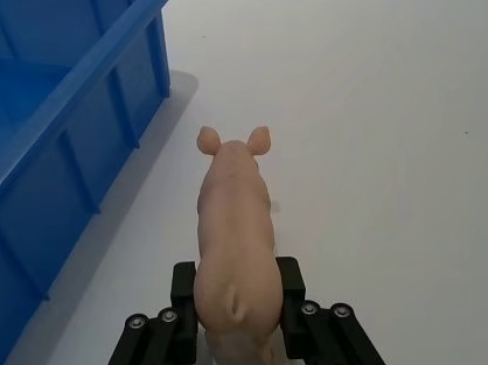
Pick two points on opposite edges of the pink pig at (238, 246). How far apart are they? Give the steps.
Real size ≈ 2.6 cm
Edges: (199, 249), (274, 245)
Apparent size = √((274 − 199)² + (249 − 245)²) = 75 px
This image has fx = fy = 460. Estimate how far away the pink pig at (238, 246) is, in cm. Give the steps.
Distance = focal length × real size ÷ apparent size = 460 × 2.6 ÷ 75 = 15.9 cm
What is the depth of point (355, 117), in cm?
26.8
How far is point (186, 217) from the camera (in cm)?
22.0
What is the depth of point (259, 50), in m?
0.32
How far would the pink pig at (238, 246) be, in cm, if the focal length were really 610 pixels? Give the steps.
Distance = focal length × real size ÷ apparent size = 610 × 2.6 ÷ 75 = 21.1 cm
